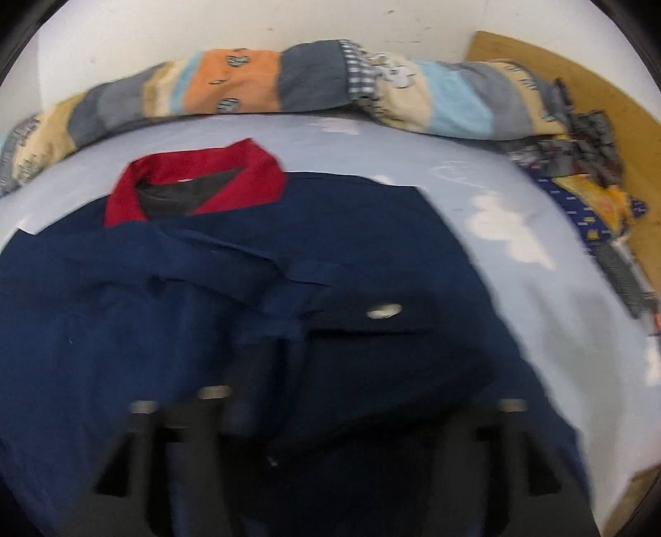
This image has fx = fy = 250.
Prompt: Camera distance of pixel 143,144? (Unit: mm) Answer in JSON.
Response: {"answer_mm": 284}

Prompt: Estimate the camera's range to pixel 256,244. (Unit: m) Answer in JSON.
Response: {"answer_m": 0.162}

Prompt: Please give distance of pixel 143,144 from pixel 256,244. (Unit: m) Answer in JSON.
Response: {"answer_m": 0.336}

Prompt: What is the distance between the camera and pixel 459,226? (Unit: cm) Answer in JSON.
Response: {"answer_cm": 21.7}

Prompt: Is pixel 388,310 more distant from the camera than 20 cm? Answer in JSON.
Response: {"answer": false}

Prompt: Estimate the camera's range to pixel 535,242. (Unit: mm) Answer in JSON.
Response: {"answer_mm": 229}

